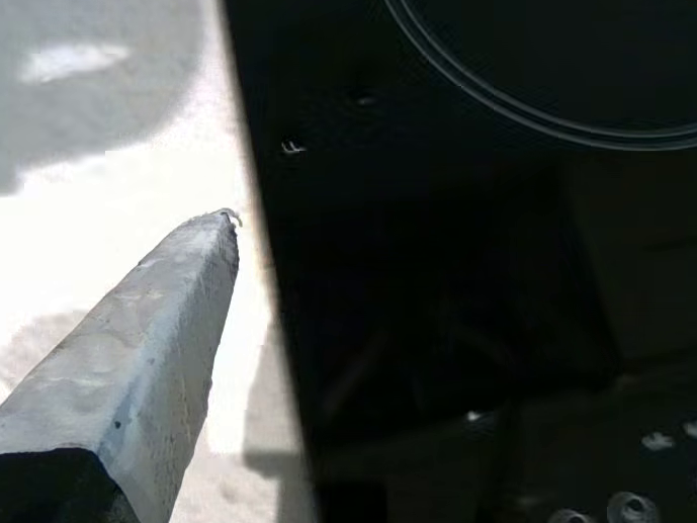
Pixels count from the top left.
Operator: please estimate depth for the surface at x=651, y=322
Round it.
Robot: 0.21m
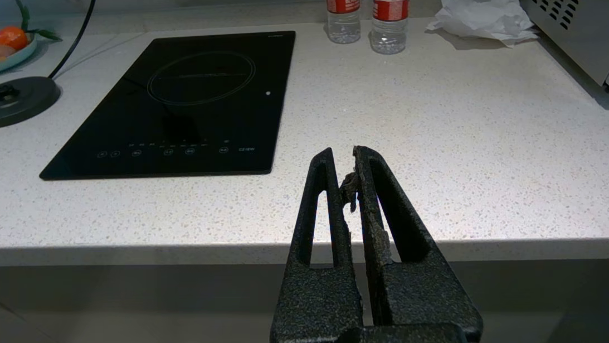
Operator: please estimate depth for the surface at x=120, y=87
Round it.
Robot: 0.64m
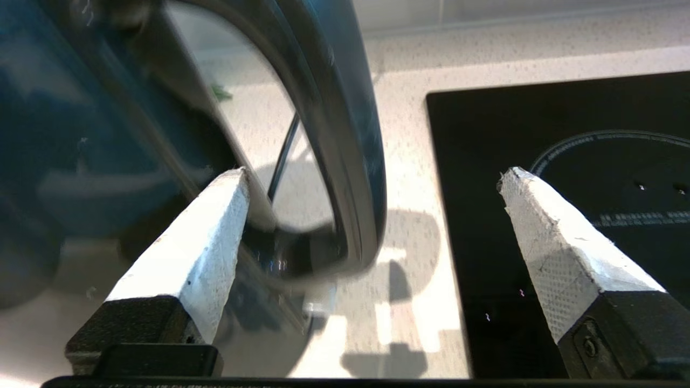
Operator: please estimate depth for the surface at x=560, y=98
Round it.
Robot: 0.35m
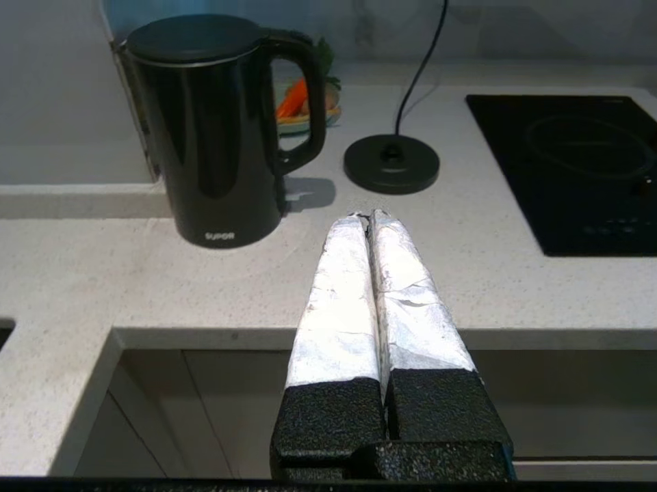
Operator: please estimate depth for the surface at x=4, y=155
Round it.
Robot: 0.52m
